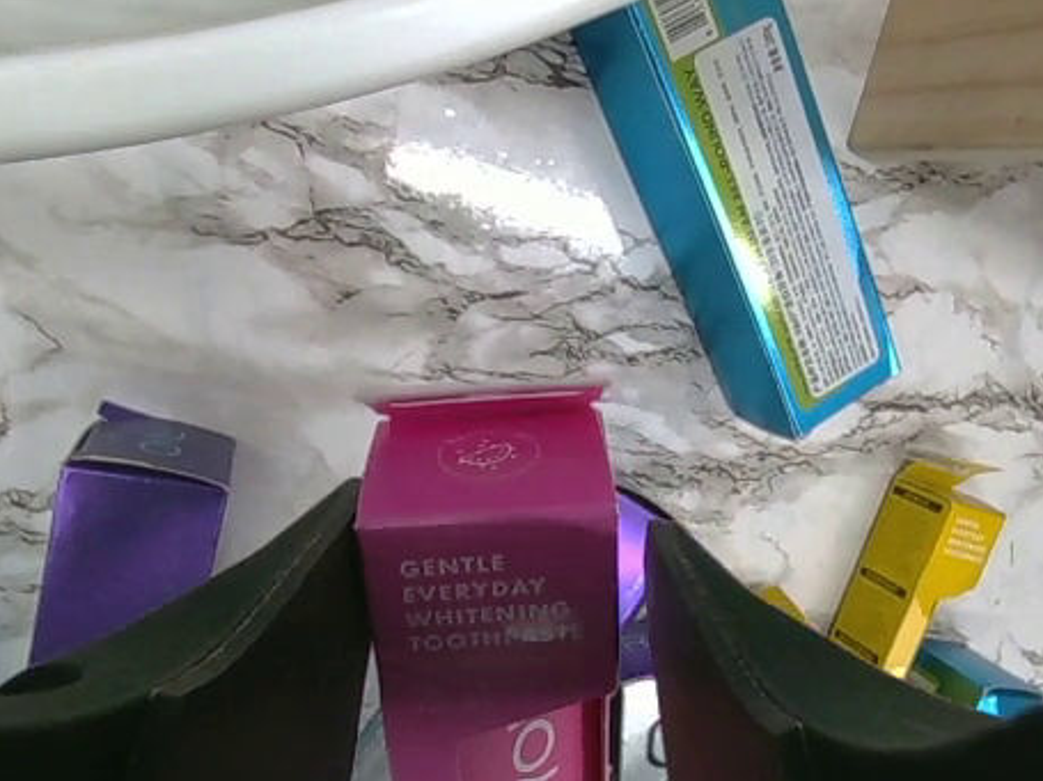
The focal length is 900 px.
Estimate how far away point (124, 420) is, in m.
0.260
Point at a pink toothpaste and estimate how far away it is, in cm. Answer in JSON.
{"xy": [519, 770], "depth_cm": 14.7}
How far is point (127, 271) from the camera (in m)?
0.258
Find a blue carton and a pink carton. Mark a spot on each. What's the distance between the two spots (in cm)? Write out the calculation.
Blue carton: pixel (698, 76), depth ≈ 26.2 cm
Pink carton: pixel (489, 546), depth ≈ 12.0 cm
Offset across the image ≈ 13.0 cm
Depth offset = 26.2 - 12.0 = 14.2 cm
Straight-line distance = √(offset across the image² + depth offset²) = √(13.0² + 14.2²) = 19.3 cm
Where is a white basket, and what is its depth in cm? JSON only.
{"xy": [10, 14], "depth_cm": 22.8}
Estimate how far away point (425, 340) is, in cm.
29.5
